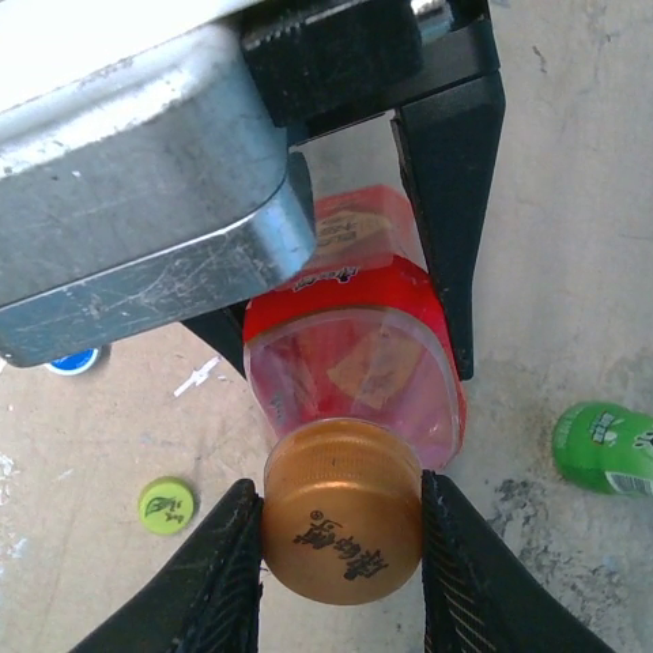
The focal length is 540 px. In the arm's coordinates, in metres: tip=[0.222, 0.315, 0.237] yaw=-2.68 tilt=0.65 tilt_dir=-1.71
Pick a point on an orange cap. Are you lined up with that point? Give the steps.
Orange cap: pixel (342, 513)
Where the gripper would land if lowered vertically: (343, 505)
Offset right in the picture ~ -0.003 m
Offset up in the picture ~ 0.001 m
Picture right, in the arm's axes = (cos(yaw), sin(yaw)) = (cos(-2.68), sin(-2.68)) = (-0.895, -0.445)
Picture up, in the arm's axes = (-sin(yaw), cos(yaw)) = (0.445, -0.895)
Move = offset right * picture right + offset up * picture up = -0.003 * (-0.895, -0.445) + 0.001 * (0.445, -0.895) = (0.003, 0.000) m
New position = tip + move = (0.222, 0.315) + (0.003, 0.000) = (0.225, 0.315) m
Length of the move = sqrt(0.003**2 + 0.000**2) = 0.003 m
Lined up (within 0.02 m)? 0.003 < 0.02, so yes
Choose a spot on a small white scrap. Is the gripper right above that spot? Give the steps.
Small white scrap: pixel (200, 374)
Where the gripper would land if lowered vertically: (343, 505)
Offset right in the picture ~ 0.007 m, after correcting for the viewing angle (in raw pixels, the point is left of the landing spot)
Offset up in the picture ~ 0.011 m
Picture right, in the arm's axes = (cos(yaw), sin(yaw)) = (cos(-2.68), sin(-2.68)) = (-0.895, -0.445)
Picture up, in the arm's axes = (-sin(yaw), cos(yaw)) = (0.445, -0.895)
Move = offset right * picture right + offset up * picture up = 0.007 * (-0.895, -0.445) + 0.011 * (0.445, -0.895) = (-0.001, -0.013) m
New position = tip + move = (0.222, 0.315) + (-0.001, -0.013) = (0.221, 0.302) m
Length of the move = sqrt((-0.001)**2 + (-0.013)**2) = 0.013 m
Lined up (within 0.02 m)? 0.013 < 0.02, so yes
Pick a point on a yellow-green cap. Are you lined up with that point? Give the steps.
Yellow-green cap: pixel (166, 504)
Where the gripper would land if lowered vertically: (343, 505)
Offset right in the picture ~ -0.012 m
Offset up in the picture ~ -0.059 m
Picture right, in the arm's axes = (cos(yaw), sin(yaw)) = (cos(-2.68), sin(-2.68)) = (-0.895, -0.445)
Picture up, in the arm's axes = (-sin(yaw), cos(yaw)) = (0.445, -0.895)
Move = offset right * picture right + offset up * picture up = -0.012 * (-0.895, -0.445) + (-0.059) * (0.445, -0.895) = (-0.016, 0.058) m
New position = tip + move = (0.222, 0.315) + (-0.016, 0.058) = (0.206, 0.373) m
Length of the move = sqrt((-0.016)**2 + 0.058**2) = 0.060 m
Lined up (within 0.02 m)? 0.060 >= 0.02, so no
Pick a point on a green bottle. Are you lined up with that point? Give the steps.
Green bottle: pixel (614, 449)
Where the gripper would land if lowered vertically: (343, 505)
Offset right in the picture ~ 0.267 m
Offset up in the picture ~ -0.042 m, after correcting for the viewing angle (in raw pixels, the point is above the landing spot)
Picture right, in the arm's axes = (cos(yaw), sin(yaw)) = (cos(-2.68), sin(-2.68)) = (-0.895, -0.445)
Picture up, in the arm's axes = (-sin(yaw), cos(yaw)) = (0.445, -0.895)
Move = offset right * picture right + offset up * picture up = 0.267 * (-0.895, -0.445) + (-0.042) * (0.445, -0.895) = (-0.258, -0.081) m
New position = tip + move = (0.222, 0.315) + (-0.258, -0.081) = (-0.036, 0.234) m
Length of the move = sqrt((-0.258)**2 + (-0.081)**2) = 0.270 m
Lined up (within 0.02 m)? 0.270 >= 0.02, so no
